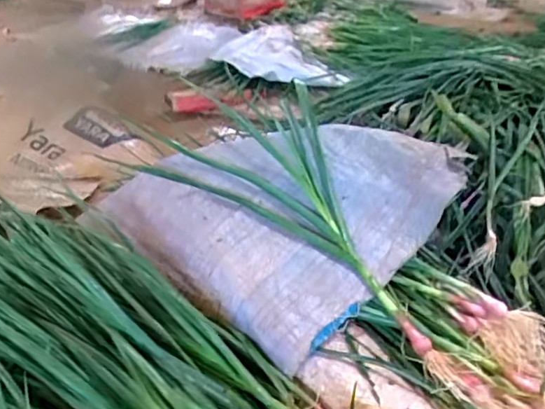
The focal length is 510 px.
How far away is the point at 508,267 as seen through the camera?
24.73 inches

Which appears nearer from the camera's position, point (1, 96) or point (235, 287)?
point (235, 287)

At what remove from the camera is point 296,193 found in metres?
0.624

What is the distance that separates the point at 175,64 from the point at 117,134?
2.011 feet

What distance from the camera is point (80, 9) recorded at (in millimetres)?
1999

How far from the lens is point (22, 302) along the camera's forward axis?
537mm

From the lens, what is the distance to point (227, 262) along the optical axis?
1.909 feet

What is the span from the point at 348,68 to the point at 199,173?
3.181ft

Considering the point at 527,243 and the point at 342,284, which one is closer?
the point at 342,284

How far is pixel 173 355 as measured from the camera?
493mm

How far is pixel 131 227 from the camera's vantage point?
68.4 cm

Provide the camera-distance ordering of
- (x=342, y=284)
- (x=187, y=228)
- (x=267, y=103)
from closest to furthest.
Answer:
(x=342, y=284)
(x=187, y=228)
(x=267, y=103)

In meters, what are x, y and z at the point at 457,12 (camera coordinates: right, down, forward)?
(0.814, -0.847, 2.252)

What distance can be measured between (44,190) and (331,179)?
544 mm

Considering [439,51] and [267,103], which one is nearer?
[439,51]

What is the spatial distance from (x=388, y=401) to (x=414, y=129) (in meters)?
0.433

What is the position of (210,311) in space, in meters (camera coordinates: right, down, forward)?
(-0.069, 0.119, 0.570)

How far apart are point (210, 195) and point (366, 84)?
377mm

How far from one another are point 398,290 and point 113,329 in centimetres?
30.9

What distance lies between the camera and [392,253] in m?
0.566

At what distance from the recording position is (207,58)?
1.574 meters

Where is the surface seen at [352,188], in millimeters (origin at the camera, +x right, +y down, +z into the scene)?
(97, -19, 624)

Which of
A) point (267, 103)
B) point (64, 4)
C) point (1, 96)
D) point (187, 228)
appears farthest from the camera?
point (64, 4)
